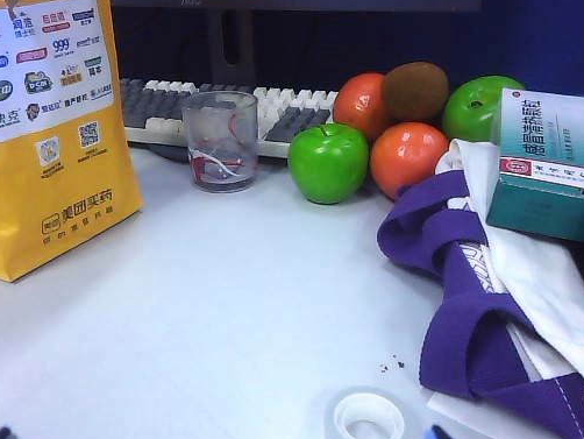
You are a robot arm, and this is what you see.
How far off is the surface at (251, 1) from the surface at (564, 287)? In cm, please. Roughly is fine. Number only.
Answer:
43
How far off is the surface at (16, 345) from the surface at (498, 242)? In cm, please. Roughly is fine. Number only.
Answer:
33
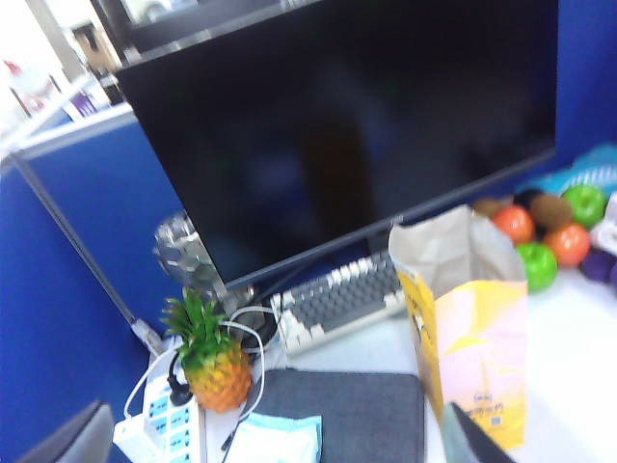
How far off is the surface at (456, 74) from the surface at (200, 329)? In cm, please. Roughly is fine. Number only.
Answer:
54
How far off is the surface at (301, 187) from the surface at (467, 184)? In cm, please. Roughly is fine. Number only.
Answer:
30
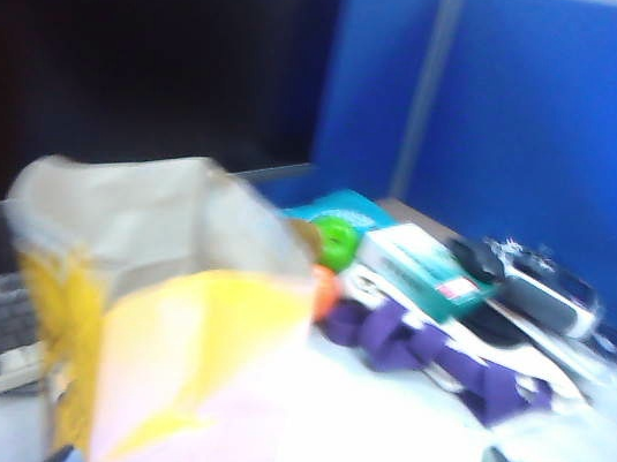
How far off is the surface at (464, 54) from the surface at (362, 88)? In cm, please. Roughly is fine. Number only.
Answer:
20
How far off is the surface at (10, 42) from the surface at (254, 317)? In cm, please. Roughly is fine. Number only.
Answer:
32
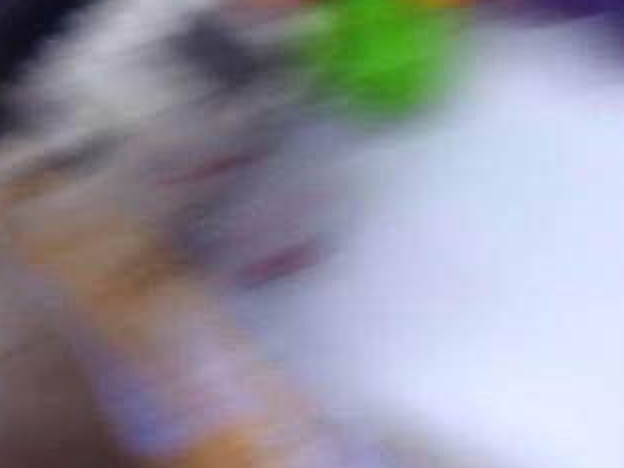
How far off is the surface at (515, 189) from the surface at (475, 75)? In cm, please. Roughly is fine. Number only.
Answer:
8
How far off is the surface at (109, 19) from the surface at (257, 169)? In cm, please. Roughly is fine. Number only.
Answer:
15
